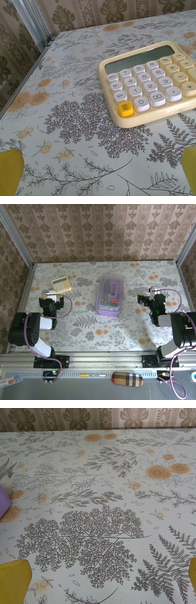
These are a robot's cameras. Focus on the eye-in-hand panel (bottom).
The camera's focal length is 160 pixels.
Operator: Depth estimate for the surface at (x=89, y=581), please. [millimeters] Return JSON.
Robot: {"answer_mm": 162}
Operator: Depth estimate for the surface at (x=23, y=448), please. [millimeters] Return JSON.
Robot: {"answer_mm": 355}
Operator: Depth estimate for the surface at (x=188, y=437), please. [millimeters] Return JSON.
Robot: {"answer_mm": 338}
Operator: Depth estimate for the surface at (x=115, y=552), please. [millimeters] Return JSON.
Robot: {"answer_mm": 180}
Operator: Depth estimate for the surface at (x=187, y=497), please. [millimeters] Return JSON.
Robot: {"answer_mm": 224}
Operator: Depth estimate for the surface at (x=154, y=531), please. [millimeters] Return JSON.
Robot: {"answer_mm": 192}
